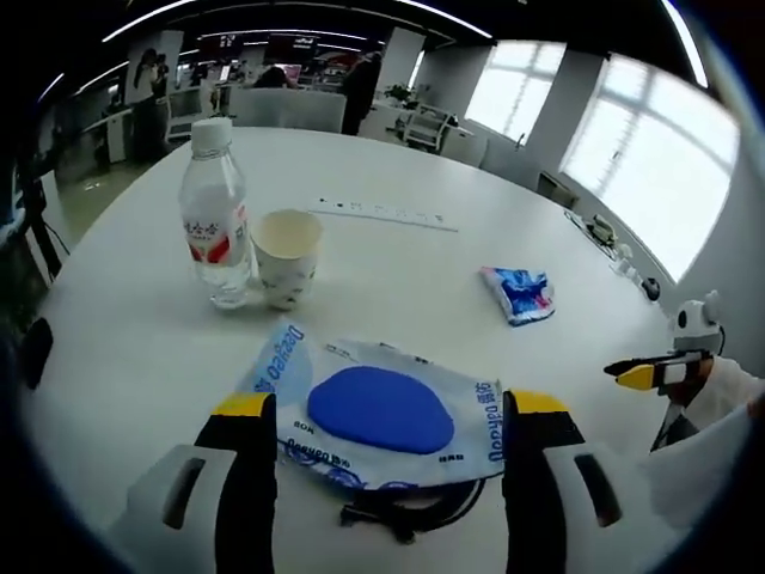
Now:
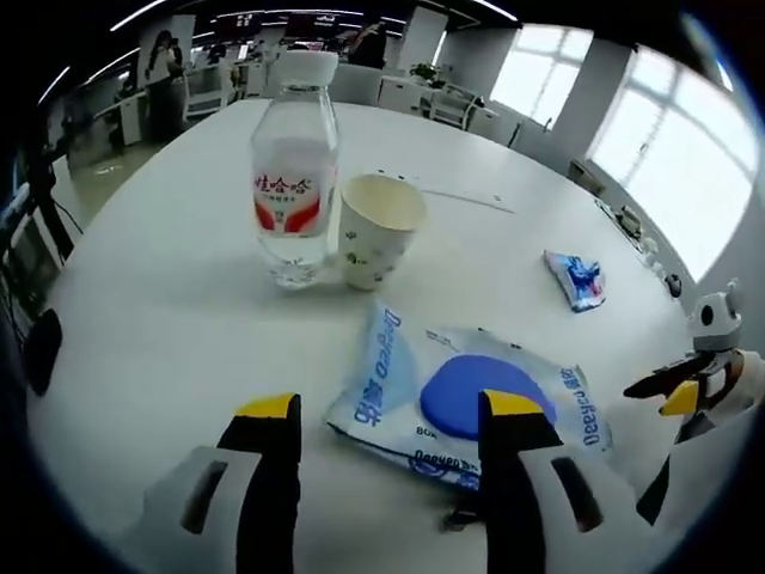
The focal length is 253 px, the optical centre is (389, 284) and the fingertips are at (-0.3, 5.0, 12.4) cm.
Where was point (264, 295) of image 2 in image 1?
[207, 314]
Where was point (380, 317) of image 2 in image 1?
[281, 332]
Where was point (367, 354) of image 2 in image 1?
[260, 361]
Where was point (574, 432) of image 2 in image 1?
[480, 446]
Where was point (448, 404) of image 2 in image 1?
[332, 406]
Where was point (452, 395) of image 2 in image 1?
[341, 399]
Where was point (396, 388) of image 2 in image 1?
[288, 389]
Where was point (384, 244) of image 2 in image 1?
[284, 271]
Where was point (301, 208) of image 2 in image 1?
[215, 245]
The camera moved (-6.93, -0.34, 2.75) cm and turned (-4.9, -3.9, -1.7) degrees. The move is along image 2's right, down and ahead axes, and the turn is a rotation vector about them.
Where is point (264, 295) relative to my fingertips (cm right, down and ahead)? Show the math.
Match in image 1: (207, 314)
Lens distortion: too large to triangulate
Estimated depth ≈ 19.0 cm
Right of the camera ≈ -10.3 cm
Down from the camera ≈ 1.0 cm
Offset = (right, down, depth) − fingertips = (-10.3, 1.0, 19.0) − (-0.3, 5.0, 12.4) = (-10.0, -4.0, 6.6) cm
Would closing now pinch that exact spot? no
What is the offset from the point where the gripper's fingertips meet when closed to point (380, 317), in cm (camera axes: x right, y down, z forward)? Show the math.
Match in image 1: (281, 332)
Lens distortion: too large to triangulate
Estimated depth ≈ 17.4 cm
Right of the camera = (x − centre x) × depth ÷ focal length = (380 − 389) × 17.4 ÷ 253 = -0.6 cm
Down from the camera = (y − centre y) × depth ÷ focal length = (317 − 284) × 17.4 ÷ 253 = 2.3 cm
Offset = (right, down, depth) − fingertips = (-0.6, 2.3, 17.4) − (-0.3, 5.0, 12.4) = (-0.3, -2.7, 5.0) cm
Would closing now pinch that exact spot? no
